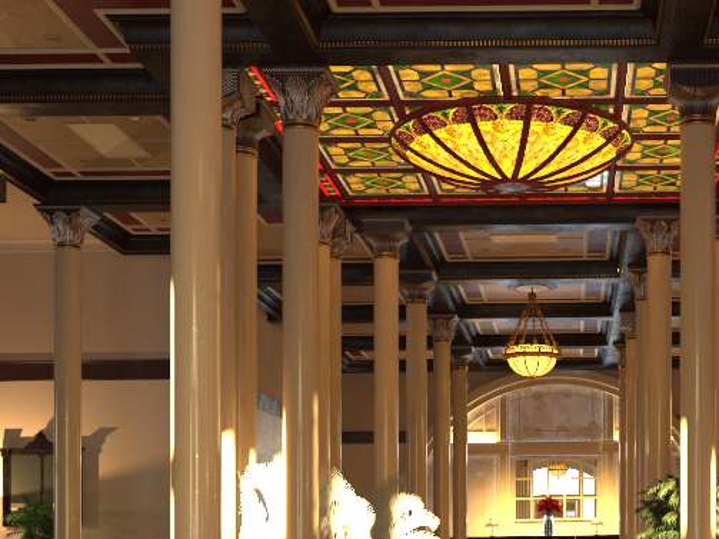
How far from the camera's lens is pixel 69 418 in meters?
17.9

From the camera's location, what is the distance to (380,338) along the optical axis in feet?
60.0

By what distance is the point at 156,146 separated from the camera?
16853 millimetres

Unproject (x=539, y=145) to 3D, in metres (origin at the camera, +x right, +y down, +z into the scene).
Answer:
(2.04, -1.43, 14.82)

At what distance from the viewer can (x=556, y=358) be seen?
79.0ft

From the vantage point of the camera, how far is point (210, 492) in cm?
906

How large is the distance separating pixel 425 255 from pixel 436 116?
6314mm

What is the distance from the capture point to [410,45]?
12.6 meters

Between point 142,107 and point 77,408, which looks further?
point 77,408

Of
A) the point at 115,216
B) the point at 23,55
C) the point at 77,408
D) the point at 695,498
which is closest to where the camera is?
the point at 695,498

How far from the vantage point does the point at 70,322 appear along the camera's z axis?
1821 centimetres

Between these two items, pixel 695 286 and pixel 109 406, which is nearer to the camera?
pixel 695 286

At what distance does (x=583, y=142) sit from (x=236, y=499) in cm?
571

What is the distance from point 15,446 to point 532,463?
15739mm

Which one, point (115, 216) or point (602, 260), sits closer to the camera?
point (115, 216)

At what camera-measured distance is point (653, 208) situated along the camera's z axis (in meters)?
18.4

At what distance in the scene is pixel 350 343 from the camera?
30449mm

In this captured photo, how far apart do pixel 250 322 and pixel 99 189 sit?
546 cm

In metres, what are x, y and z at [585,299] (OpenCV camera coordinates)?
(4.55, 0.53, 25.64)

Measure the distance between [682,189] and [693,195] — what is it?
167mm

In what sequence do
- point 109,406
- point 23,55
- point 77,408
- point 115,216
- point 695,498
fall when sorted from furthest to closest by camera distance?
point 109,406, point 115,216, point 77,408, point 23,55, point 695,498

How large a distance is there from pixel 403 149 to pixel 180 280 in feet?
22.5

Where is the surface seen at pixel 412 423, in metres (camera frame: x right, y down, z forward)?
(0.87, 2.58, 21.39)
